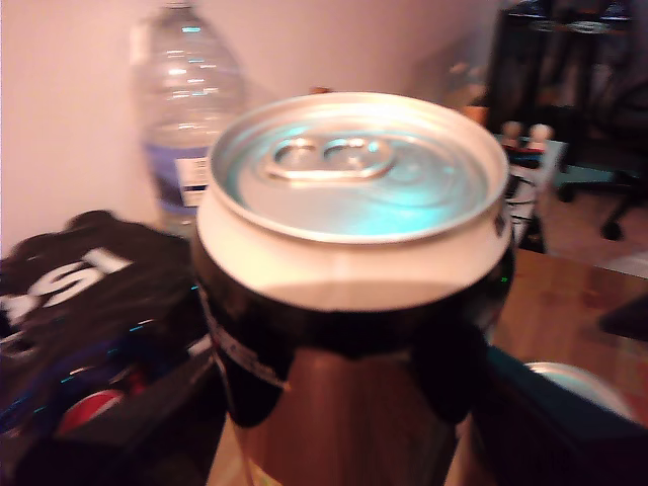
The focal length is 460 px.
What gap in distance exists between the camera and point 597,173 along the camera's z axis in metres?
2.54

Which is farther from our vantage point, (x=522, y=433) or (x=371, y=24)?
(x=371, y=24)

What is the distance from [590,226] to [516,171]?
0.66m

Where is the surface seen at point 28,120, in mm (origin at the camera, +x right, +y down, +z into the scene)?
(-337, -143, 513)

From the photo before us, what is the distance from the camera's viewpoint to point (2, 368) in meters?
0.35

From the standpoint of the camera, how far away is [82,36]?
53.6 centimetres

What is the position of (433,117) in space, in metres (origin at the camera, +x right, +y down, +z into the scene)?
(0.021, -0.027, 0.094)

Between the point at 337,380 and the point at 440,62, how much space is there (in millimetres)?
1720

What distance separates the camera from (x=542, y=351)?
51.3cm

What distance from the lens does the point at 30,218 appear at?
54.6cm

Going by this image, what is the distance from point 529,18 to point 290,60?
2.12 meters

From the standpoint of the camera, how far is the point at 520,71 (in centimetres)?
259.8

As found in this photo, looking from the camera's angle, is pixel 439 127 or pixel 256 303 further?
pixel 439 127

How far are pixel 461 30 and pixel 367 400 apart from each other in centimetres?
187.5

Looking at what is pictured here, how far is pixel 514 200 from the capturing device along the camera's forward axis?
1.53m

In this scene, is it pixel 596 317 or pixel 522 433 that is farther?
pixel 596 317

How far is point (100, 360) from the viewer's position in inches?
14.33
